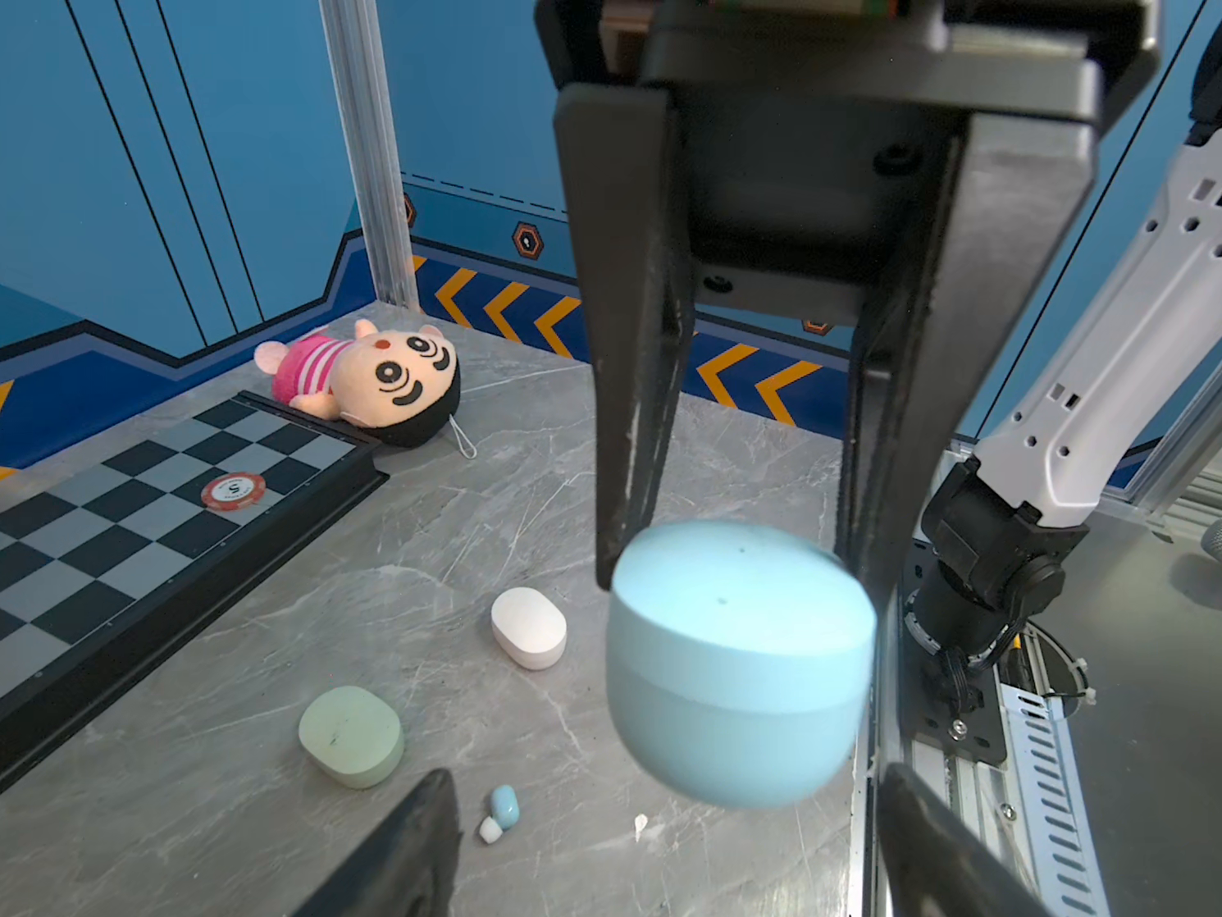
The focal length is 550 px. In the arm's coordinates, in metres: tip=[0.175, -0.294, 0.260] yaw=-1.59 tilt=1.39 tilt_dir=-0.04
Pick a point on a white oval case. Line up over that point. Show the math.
White oval case: at (530, 628)
Spot straight below the gripper: (664, 801)
Offset right in the image ~ -0.066 m
Offset up in the image ~ 0.206 m
Image right, in the arm's axes = (cos(yaw), sin(yaw)) = (cos(-1.59), sin(-1.59)) = (-0.019, -1.000)
Image up, in the arm's axes = (-sin(yaw), cos(yaw)) = (1.000, -0.019)
Move = offset right * image right + offset up * image up = -0.066 * (-0.019, -1.000) + 0.206 * (1.000, -0.019) = (0.207, 0.062) m
Goal = tip + move = (0.175, -0.294) + (0.207, 0.062) = (0.382, -0.232) m
Distance to move = sqrt(0.207**2 + 0.062**2) = 0.216 m
Already lined up (within 0.02 m)? 0.216 >= 0.02, so no
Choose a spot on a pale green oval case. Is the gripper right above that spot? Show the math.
Pale green oval case: at (351, 736)
Spot straight below the gripper: (664, 801)
Offset right in the image ~ -0.150 m
Offset up in the image ~ 0.126 m
Image right, in the arm's axes = (cos(yaw), sin(yaw)) = (cos(-1.59), sin(-1.59)) = (-0.019, -1.000)
Image up, in the arm's axes = (-sin(yaw), cos(yaw)) = (1.000, -0.019)
Move = offset right * image right + offset up * image up = -0.150 * (-0.019, -1.000) + 0.126 * (1.000, -0.019) = (0.129, 0.148) m
Goal = tip + move = (0.175, -0.294) + (0.129, 0.148) = (0.304, -0.146) m
Distance to move = sqrt(0.129**2 + 0.148**2) = 0.196 m
Lined up (within 0.02 m)? 0.196 >= 0.02, so no
